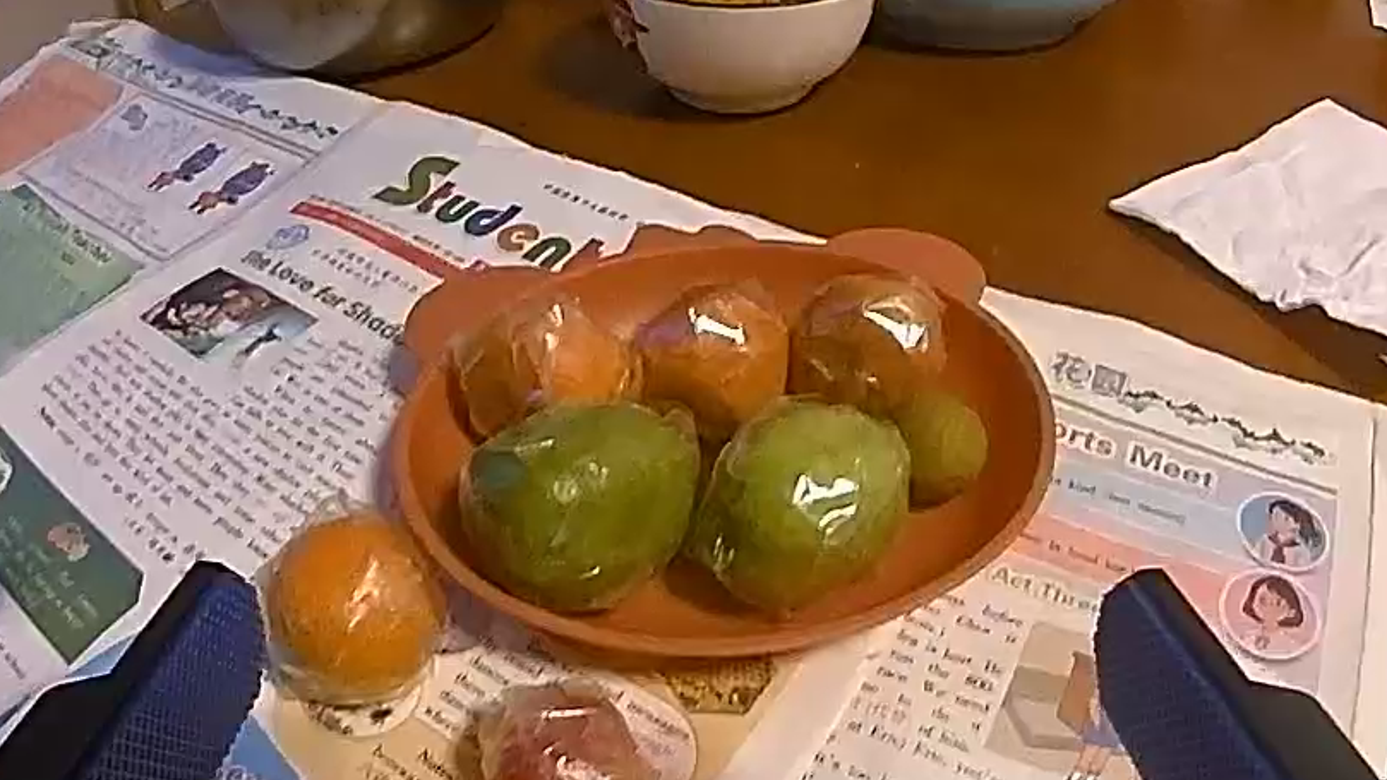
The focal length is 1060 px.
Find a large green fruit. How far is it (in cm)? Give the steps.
Location: (580, 503)
Edge pixels: (460, 507), (691, 507)
Apparent span = 691 - 460 = 231 px
Physical span ~ 4.9 cm
Depth = focal length * physical span / apparent span = 1060 * 4.9 / 231 = 22.5 cm
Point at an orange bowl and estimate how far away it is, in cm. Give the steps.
Location: (979, 340)
Edge pixels: (388, 443), (1053, 443)
Apparent span = 1053 - 388 = 665 px
Physical span ~ 15.8 cm
Depth = focal length * physical span / apparent span = 1060 * 15.8 / 665 = 25.2 cm
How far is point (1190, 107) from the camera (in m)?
0.427
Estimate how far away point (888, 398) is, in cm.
25.7
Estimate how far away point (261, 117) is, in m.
0.432
